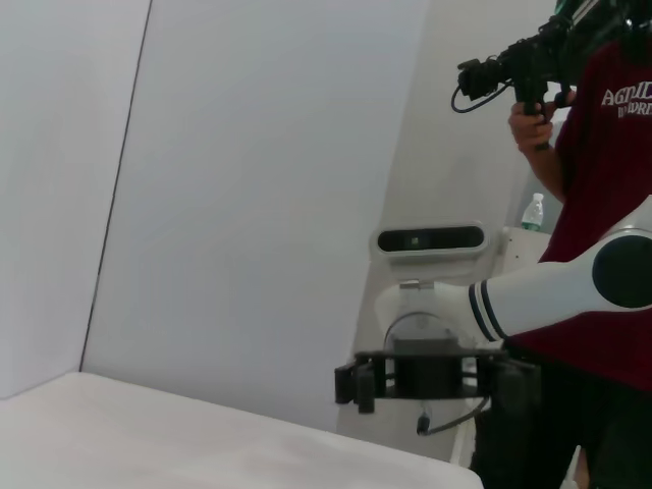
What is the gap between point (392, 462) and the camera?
79.2 centimetres

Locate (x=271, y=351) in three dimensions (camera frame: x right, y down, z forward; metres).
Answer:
(-0.069, 0.152, 0.902)

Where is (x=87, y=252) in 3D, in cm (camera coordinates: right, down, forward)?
(-30.7, 0.6, 82.7)

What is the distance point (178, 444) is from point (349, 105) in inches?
19.96

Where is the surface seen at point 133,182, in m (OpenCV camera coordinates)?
(-0.258, -0.090, 0.869)

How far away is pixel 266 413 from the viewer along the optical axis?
907mm

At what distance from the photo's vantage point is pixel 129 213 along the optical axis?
34.32 inches

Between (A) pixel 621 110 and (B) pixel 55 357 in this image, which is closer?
(B) pixel 55 357

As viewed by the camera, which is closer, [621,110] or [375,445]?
[375,445]

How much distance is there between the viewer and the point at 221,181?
0.880 m

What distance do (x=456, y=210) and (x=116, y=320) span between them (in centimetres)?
112.7

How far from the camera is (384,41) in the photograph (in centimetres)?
89.1

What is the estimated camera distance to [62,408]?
753 millimetres

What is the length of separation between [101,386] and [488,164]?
1257 millimetres

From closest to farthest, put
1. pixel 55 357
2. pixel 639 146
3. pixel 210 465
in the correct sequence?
1. pixel 210 465
2. pixel 55 357
3. pixel 639 146

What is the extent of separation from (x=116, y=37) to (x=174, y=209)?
23.5 centimetres

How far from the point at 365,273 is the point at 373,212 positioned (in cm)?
9.0

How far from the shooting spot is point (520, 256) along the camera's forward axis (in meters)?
1.615

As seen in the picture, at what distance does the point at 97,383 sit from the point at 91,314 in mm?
96

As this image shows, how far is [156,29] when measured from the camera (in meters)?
0.859

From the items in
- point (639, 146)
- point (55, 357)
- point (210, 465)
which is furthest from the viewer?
point (639, 146)

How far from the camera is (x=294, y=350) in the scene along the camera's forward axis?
90.4 centimetres

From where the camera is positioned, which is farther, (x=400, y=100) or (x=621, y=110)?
(x=621, y=110)
